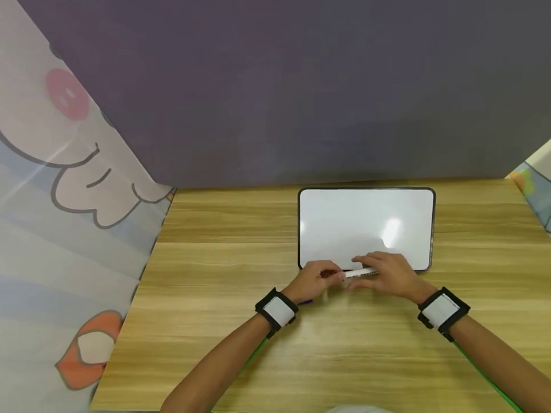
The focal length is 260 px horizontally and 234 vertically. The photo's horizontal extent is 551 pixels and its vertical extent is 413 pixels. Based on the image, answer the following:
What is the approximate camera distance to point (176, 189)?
792mm

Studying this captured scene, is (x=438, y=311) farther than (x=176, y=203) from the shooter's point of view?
No

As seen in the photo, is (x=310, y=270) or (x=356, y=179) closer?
(x=310, y=270)

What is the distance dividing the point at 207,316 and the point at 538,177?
0.89 meters

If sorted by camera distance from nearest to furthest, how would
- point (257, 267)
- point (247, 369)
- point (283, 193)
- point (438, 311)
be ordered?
point (438, 311) < point (247, 369) < point (257, 267) < point (283, 193)

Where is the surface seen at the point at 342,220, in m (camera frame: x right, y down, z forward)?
(0.145, 0.034, 0.549)

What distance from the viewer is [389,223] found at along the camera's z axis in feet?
1.76

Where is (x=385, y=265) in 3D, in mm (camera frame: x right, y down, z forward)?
(203, 121, 460)

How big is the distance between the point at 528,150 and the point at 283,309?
1053mm

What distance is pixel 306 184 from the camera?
77.7cm

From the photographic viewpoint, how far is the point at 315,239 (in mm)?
569

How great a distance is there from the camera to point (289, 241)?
2.159 feet

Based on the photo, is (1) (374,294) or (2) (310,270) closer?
(2) (310,270)

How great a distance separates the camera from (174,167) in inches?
27.28

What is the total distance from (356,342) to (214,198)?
0.53 metres

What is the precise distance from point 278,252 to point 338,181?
0.994 feet

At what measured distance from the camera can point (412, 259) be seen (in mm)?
542

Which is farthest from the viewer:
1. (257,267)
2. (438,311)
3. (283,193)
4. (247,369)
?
(283,193)

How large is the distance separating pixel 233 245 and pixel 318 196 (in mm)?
259

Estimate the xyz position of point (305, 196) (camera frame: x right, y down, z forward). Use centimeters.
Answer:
(6.6, -2.5, 56.3)

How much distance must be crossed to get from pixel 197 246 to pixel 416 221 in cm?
51.8

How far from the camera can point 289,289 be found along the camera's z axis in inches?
18.84

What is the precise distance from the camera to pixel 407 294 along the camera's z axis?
0.44 metres
